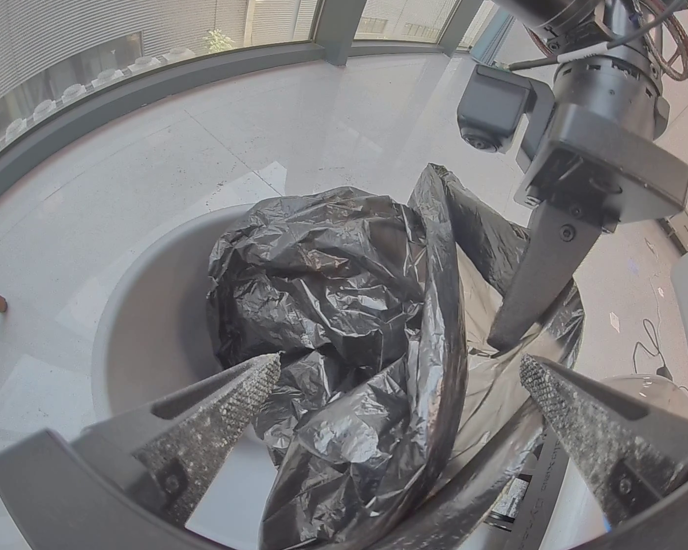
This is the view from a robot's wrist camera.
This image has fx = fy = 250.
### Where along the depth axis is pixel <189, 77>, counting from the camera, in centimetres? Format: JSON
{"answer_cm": 55.4}

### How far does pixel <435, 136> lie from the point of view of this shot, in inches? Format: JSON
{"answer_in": 29.3}

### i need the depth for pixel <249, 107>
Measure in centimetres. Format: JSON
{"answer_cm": 59.6}

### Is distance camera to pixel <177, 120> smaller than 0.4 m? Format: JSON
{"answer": false}

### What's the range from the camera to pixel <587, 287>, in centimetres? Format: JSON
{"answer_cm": 59.4}

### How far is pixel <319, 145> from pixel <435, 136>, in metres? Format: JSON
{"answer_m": 0.430}

